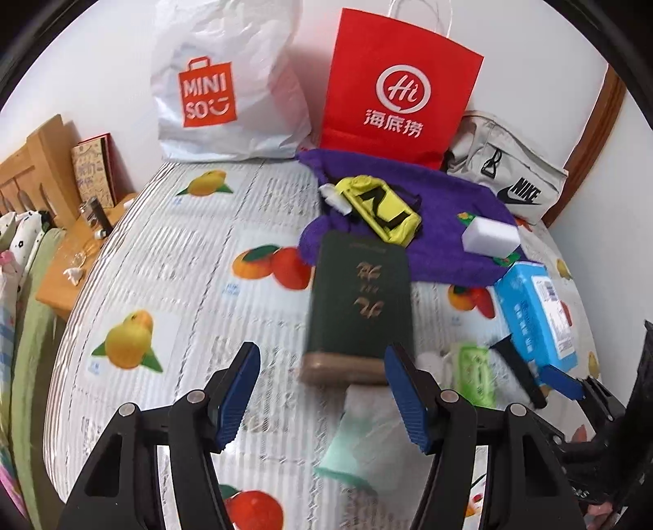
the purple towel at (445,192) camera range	15.3 in
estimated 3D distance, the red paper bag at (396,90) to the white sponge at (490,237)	10.1 in
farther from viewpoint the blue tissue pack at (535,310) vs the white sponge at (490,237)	The white sponge
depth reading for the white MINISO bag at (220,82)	8.4 in
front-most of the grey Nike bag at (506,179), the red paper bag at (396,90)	The red paper bag
